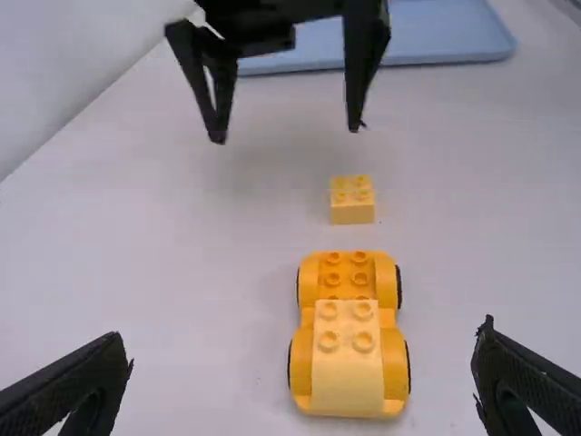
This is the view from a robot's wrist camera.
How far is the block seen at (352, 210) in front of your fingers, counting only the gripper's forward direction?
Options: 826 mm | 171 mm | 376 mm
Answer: 171 mm
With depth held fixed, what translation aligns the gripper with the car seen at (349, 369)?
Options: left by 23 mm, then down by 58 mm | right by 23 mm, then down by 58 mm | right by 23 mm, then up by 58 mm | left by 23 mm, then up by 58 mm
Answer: right by 23 mm, then down by 58 mm
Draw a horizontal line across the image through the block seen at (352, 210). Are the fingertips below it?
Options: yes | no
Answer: yes
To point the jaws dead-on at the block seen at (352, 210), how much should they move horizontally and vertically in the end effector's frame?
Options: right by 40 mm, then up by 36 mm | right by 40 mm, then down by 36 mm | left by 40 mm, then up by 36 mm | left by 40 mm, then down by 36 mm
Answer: right by 40 mm, then down by 36 mm
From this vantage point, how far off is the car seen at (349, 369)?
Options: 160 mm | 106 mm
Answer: 160 mm
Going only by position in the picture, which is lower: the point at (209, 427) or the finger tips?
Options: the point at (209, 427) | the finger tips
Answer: the point at (209, 427)
